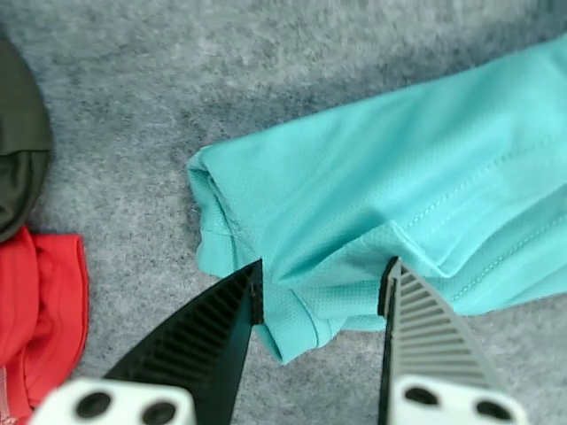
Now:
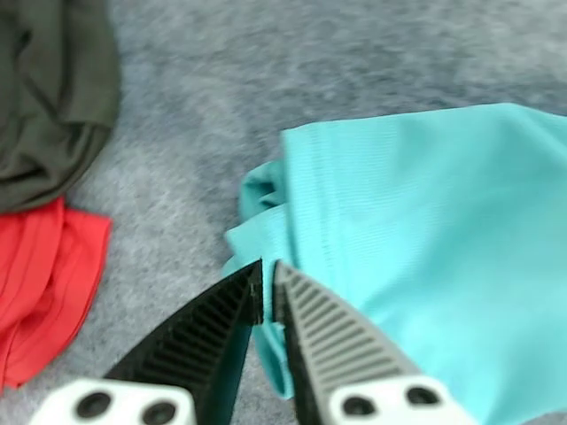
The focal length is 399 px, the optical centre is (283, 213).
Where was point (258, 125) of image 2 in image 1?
[186, 108]
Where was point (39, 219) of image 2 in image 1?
[12, 250]
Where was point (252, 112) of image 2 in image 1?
[177, 97]
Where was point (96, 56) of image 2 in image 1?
[11, 83]
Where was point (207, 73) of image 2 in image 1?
[121, 69]
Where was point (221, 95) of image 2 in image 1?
[141, 87]
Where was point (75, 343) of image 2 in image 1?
[86, 354]
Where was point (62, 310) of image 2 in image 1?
[63, 328]
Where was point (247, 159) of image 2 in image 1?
[187, 145]
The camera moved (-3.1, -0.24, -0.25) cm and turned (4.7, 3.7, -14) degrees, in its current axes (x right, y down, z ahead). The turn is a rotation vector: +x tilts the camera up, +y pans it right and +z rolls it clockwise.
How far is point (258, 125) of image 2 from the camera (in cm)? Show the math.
Same point in image 1: (186, 108)
Lens distortion: small
Without the rotation = (186, 108) rotated by (-4.7, -3.7, 14) degrees = (185, 117)
Parallax in x = 185 - 258 = -73 px
Pixels from centre = 185 - 283 = -98 px
Depth = (focal length * move right - pixels from centre * move ahead) / parallax = (399 * (-3.1) - (-98) * (-0.25)) / (-73) = (-1236.9 - 24.5) / (-73) = -1261.4 / (-73) = 17.3 cm
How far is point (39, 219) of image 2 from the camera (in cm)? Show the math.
Same point in image 1: (12, 250)
Lens distortion: small
Without the rotation = (12, 250) rotated by (-4.7, -3.7, 14) degrees = (-34, 212)
Parallax in x = -34 - 39 = -73 px
Pixels from centre = -34 - 283 = -317 px
Depth = (focal length * move right - pixels from centre * move ahead) / parallax = (399 * (-3.1) - (-317) * (-0.25)) / (-73) = (-1236.9 - 79.25) / (-73) = -1316.15 / (-73) = 18.0 cm
